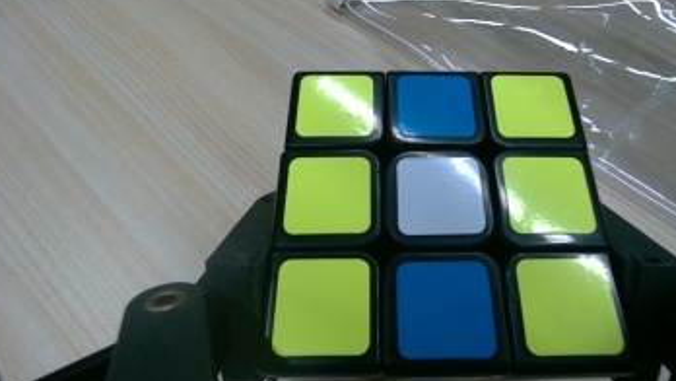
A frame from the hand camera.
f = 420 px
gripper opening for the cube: 0.049 m
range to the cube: 0.062 m
